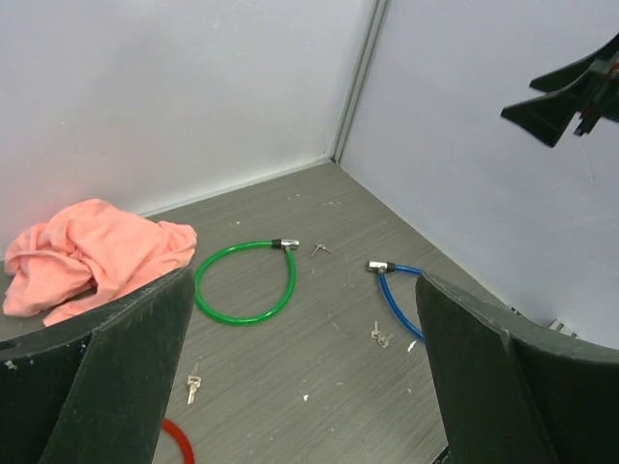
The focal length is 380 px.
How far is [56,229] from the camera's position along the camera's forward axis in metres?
0.633

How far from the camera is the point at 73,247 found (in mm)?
625

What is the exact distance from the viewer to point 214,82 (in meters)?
0.763

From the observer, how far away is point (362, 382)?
654 mm

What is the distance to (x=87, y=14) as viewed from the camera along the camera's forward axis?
55.7 cm

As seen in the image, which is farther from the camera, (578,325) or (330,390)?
(578,325)

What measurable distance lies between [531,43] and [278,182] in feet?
2.059

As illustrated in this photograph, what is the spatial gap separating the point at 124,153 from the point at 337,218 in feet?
1.631

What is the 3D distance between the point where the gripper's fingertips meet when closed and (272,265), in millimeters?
657

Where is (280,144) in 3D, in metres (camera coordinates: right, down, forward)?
(-0.078, -0.236, 1.002)

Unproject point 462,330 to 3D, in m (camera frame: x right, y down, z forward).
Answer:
(0.043, 0.027, 0.105)

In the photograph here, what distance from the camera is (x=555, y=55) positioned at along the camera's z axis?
68.7 centimetres

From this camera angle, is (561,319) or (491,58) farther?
(561,319)

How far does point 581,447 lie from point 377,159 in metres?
1.057

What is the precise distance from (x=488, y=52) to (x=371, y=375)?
680 mm

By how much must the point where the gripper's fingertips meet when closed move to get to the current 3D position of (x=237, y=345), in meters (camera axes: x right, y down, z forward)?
(-0.123, 0.177, 0.506)

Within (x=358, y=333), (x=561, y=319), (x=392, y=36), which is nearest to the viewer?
(x=358, y=333)

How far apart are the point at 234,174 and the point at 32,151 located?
1.425ft

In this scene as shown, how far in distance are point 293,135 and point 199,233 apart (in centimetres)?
37.8

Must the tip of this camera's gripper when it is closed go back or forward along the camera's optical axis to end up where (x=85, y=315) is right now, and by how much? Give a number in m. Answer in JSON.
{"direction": "back", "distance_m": 0.055}

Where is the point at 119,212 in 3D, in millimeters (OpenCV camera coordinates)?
(-374, -43, 742)

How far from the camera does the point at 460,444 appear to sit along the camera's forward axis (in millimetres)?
106

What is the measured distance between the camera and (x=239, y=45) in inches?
29.50

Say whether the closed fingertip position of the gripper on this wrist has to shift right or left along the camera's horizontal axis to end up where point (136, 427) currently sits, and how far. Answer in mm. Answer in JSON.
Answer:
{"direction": "left", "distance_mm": 44}

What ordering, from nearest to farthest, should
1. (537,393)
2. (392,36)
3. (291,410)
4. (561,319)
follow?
(537,393)
(291,410)
(561,319)
(392,36)

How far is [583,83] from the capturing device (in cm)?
40.0

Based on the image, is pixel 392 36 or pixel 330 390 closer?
pixel 330 390
